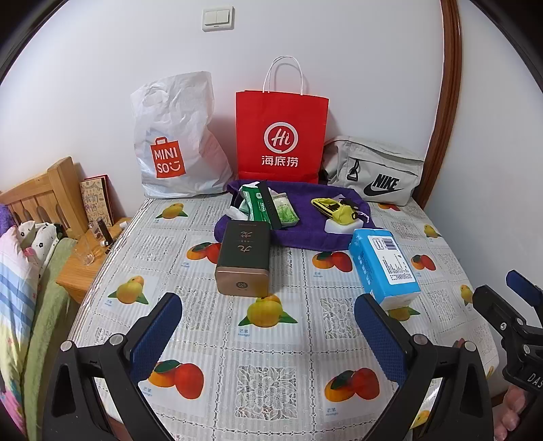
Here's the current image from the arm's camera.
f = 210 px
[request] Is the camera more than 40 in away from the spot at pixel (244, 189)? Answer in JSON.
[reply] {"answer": false}
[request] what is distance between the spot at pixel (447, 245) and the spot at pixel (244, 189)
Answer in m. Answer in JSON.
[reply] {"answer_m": 0.607}
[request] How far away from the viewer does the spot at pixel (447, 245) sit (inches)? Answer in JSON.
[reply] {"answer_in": 17.9}
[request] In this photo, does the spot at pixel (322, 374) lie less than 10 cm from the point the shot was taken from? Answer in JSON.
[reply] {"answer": false}
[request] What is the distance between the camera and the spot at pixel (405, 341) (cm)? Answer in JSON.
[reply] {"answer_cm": 6.3}
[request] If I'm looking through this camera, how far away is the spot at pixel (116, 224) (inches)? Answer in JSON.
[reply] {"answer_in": 27.8}
